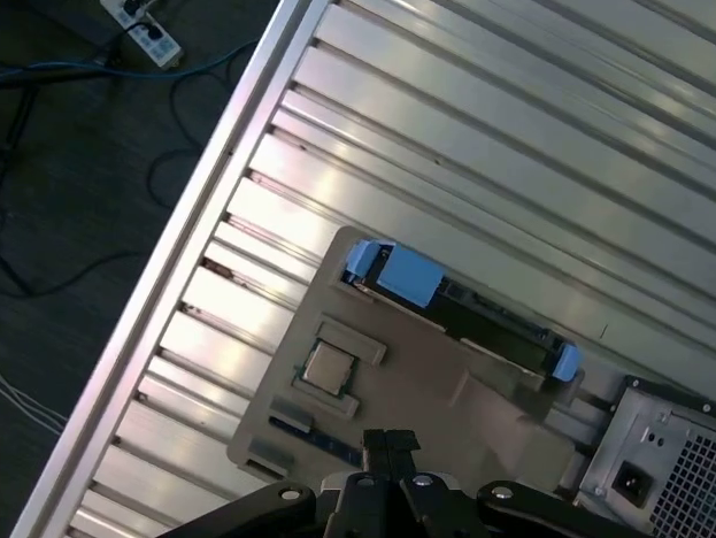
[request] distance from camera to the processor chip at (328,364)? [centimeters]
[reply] 34.9 centimeters
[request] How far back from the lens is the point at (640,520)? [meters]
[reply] 0.309 meters
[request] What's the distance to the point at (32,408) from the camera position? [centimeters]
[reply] 118.2 centimeters
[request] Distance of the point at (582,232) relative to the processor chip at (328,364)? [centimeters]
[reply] 23.4 centimeters
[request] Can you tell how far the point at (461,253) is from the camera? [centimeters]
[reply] 37.1 centimeters
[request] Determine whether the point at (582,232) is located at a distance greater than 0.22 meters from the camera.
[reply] yes
